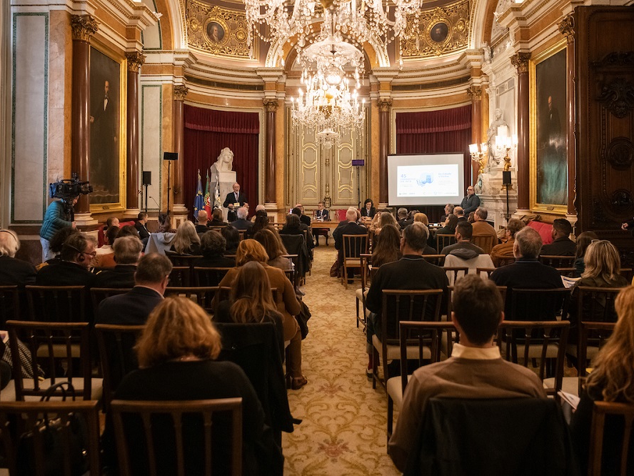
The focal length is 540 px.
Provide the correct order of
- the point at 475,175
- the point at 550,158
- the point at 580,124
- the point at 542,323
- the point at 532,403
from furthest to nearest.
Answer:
the point at 475,175, the point at 550,158, the point at 580,124, the point at 542,323, the point at 532,403

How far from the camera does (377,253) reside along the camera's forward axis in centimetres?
497

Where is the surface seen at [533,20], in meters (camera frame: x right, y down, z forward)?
(3.63, -3.64, 9.02)

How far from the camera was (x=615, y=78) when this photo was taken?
20.3 feet

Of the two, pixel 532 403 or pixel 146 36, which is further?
pixel 146 36

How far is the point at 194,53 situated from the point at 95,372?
10934mm

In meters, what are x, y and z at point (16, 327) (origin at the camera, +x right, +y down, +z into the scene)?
(-1.35, 0.40, 2.45)

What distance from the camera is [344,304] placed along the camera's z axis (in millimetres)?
6818

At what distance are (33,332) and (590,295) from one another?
316 centimetres

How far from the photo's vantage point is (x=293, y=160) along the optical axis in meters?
14.8

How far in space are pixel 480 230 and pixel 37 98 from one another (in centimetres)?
592

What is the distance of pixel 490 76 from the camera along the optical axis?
12.2m

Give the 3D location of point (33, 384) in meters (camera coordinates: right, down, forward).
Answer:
(-1.41, 0.73, 2.70)

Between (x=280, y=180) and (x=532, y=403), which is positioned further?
(x=280, y=180)

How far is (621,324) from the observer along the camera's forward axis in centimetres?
166

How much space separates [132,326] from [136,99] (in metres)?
8.00

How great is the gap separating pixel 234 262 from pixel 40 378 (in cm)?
192

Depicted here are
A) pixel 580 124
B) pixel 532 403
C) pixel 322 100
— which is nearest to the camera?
pixel 532 403

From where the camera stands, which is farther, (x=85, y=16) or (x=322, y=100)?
(x=322, y=100)

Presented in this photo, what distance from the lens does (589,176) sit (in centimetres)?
623

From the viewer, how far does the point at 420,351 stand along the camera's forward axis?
2.62m

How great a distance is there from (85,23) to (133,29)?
2021 mm

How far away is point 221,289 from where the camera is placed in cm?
349
